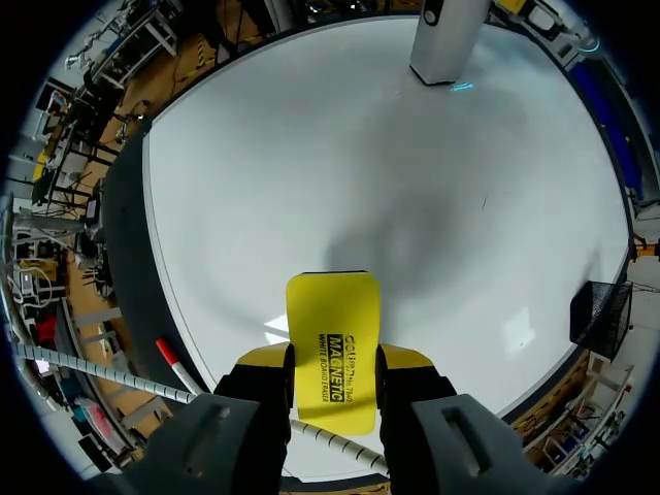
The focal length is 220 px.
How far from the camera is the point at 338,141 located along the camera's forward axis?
7.02 inches

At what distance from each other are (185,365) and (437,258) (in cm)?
30.5

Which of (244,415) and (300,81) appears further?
(300,81)

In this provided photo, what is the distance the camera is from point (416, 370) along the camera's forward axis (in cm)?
7.6

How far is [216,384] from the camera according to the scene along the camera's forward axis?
0.19 metres

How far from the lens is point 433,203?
0.17m

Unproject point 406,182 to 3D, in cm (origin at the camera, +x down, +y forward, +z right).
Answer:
(-6.0, 17.3, 6.1)

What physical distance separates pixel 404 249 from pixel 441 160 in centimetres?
9.2

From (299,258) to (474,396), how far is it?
9.47 inches

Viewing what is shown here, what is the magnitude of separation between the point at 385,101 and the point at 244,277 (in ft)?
0.71

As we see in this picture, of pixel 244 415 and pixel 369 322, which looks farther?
pixel 369 322

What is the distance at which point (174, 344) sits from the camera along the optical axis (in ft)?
0.64

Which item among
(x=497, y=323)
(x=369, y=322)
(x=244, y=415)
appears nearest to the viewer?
(x=244, y=415)

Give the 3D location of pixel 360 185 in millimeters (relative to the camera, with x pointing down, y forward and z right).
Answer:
(-56, 176, 21)

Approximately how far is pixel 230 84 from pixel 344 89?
151 mm

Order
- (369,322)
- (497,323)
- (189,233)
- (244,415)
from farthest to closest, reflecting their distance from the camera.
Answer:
(189,233) > (497,323) > (369,322) > (244,415)

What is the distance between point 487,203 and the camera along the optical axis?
166 millimetres

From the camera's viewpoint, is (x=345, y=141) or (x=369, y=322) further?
(x=345, y=141)

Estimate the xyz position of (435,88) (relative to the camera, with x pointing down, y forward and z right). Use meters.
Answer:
(-0.182, 0.171, 0.111)

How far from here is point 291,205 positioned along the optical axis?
0.18 meters

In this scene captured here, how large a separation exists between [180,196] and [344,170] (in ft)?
0.59

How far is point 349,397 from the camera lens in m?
0.10

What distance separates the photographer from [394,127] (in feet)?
0.57
